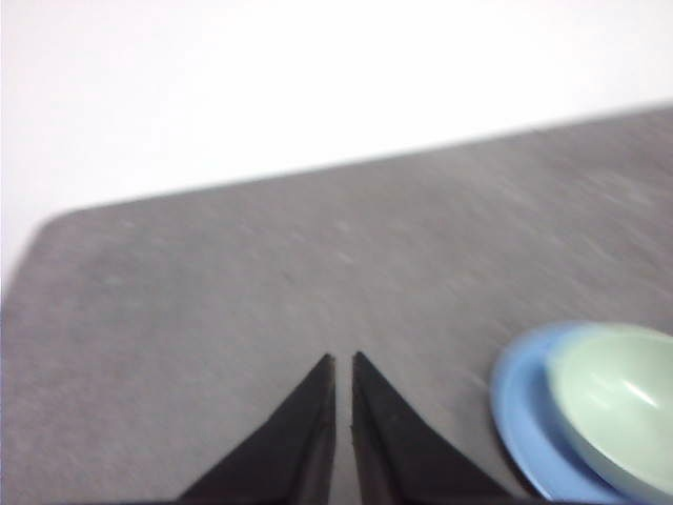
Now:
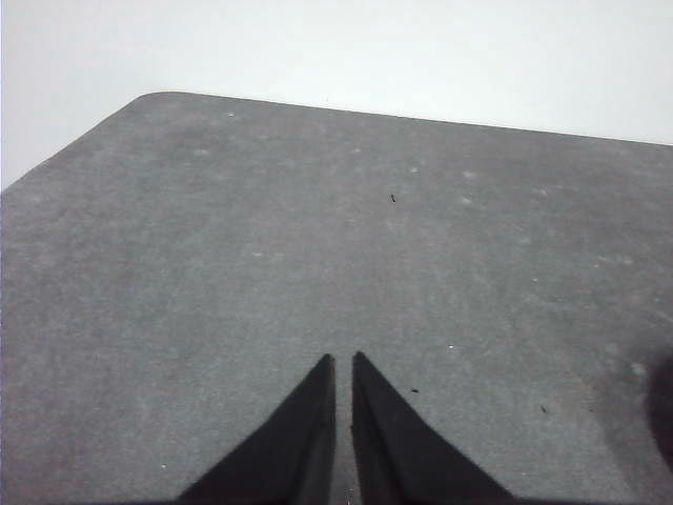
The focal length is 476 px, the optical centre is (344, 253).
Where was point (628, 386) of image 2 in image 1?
[469, 395]
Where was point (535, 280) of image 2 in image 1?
[402, 322]
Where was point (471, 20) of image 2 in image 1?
[309, 87]
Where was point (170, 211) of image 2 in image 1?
[107, 357]
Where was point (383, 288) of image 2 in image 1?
[293, 372]
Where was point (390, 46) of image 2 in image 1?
[249, 125]
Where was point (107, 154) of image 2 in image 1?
[33, 312]
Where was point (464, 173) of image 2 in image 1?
[338, 225]
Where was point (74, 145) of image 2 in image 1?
[0, 312]
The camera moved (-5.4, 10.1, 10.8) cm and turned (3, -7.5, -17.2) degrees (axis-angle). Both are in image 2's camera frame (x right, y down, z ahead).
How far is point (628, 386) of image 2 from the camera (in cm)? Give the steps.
Match in image 1: (469, 395)
Lens distortion: small
With the camera's turn undone = (469, 395) rotated by (-3, 7.5, 17.2) degrees = (485, 471)
Shift in x = 485 - 628 = -143 px
Pixels from centre = 485 - 344 = 141 px
Depth = (focal length × move right - pixels from centre × move ahead) / shift = (476 × (-5.4) - 141 × 10.8) / (-143) = (-2570.4 - 1522.8) / (-143) = -4093.2 / (-143) = 28.6 cm
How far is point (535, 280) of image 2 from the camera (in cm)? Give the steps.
Match in image 1: (402, 322)
Lens distortion: small
With the camera's turn undone = (402, 322) rotated by (-3, 7.5, 17.2) degrees = (439, 373)
Shift in x = 439 - 535 = -96 px
Pixels from centre = 439 - 344 = 95 px
Depth = (focal length × move right - pixels from centre × move ahead) / shift = (476 × (-5.4) - 95 × 10.8) / (-96) = (-2570.4 - 1026) / (-96) = -3596.4 / (-96) = 37.5 cm
